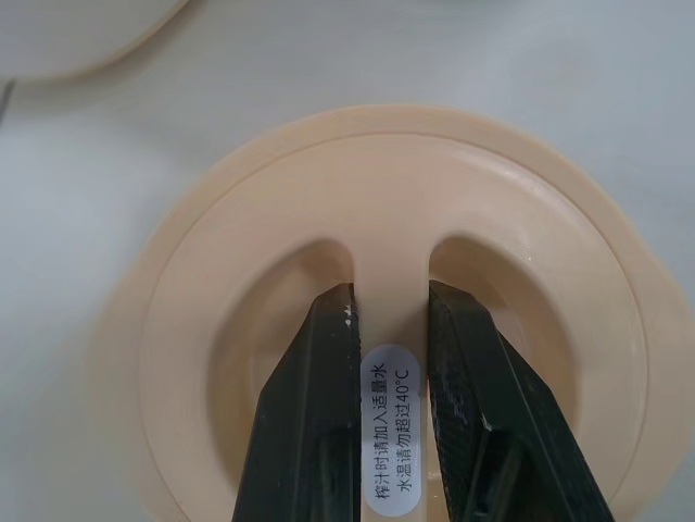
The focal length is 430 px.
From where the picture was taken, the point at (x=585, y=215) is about 9.2 cm away.
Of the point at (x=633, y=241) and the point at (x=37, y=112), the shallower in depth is the point at (x=633, y=241).
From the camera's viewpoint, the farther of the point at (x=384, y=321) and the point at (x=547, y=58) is the point at (x=547, y=58).
